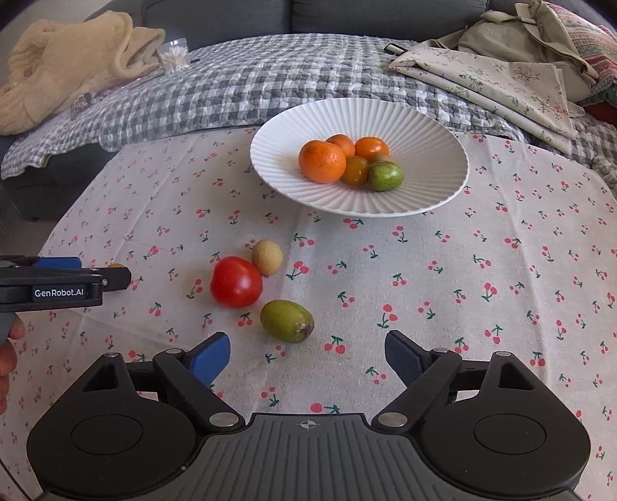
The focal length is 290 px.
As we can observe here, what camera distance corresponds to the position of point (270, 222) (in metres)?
0.259

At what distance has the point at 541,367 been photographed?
5.95 inches

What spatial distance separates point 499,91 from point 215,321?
1.495 feet

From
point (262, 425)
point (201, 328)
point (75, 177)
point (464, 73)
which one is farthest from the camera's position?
point (75, 177)

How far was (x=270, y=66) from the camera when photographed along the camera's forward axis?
1.240ft

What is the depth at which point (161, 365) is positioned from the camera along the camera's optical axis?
0.077 metres

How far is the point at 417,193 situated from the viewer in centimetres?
23.2

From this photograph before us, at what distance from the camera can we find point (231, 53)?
0.525 m

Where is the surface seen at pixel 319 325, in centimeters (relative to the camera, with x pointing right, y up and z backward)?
(0.7, -4.1, -19.8)

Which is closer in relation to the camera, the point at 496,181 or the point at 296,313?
the point at 296,313

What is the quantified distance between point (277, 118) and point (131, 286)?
237 mm

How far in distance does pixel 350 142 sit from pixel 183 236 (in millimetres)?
191

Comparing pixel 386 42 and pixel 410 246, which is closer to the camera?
pixel 410 246

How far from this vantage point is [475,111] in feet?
1.004

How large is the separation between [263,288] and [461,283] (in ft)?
0.512

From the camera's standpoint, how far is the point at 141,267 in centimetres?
24.8

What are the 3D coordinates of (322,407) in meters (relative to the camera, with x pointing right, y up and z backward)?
(0.008, -0.087, -0.163)

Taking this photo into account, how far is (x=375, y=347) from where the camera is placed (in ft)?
0.602

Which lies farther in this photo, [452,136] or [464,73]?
[464,73]

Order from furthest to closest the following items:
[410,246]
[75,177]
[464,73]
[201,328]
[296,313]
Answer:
[75,177] > [464,73] > [410,246] > [201,328] > [296,313]

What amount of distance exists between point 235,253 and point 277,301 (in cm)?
7.6

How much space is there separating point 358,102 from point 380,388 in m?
0.320

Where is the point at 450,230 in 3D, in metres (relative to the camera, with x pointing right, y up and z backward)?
(0.126, 0.033, -0.235)
